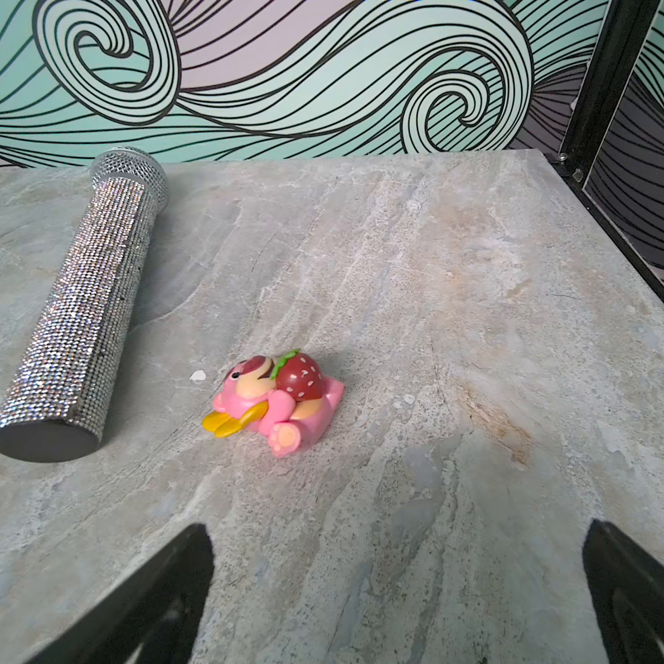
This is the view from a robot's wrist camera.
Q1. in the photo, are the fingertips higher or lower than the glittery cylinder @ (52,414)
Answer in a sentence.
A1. In the photo, the fingertips appear lower than the glittery cylinder @ (52,414).

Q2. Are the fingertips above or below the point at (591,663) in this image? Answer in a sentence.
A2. In the image, the fingertips are above the point at (591,663).

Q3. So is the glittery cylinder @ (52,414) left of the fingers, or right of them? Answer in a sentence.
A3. To center on the glittery cylinder, the arm must translate left.

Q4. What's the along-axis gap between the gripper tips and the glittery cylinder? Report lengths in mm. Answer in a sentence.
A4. Depth-wise, along the approach, the glittery cylinder lies in front of the fingers by 71 millimetres.

